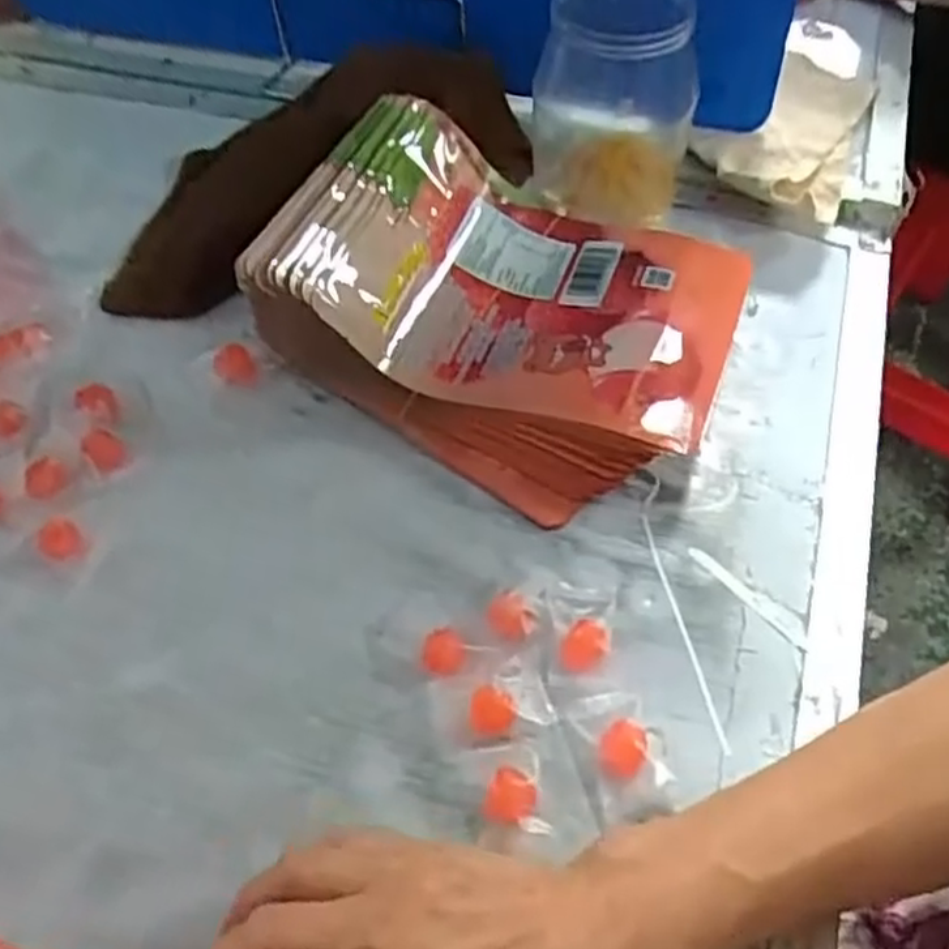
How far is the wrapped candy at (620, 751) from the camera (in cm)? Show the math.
Edge pixels: (601, 692), (642, 821)
Actual span ~ 5.7 cm
Span in the image = sqrt((642 - 601)**2 + (821 - 692)**2) = 135 px
Focal length ~ 910 px
Distance from the camera = focal length * actual span / span in the image = 910 * 5.7 / 135 = 38.4 cm
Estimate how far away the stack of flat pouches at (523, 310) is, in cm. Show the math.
Edge pixels: (251, 242), (696, 454)
Actual span ~ 26.9 cm
Span in the image = sqrt((696 - 251)**2 + (454 - 242)**2) = 493 px
Distance from the camera = focal length * actual span / span in the image = 910 * 26.9 / 493 = 49.7 cm
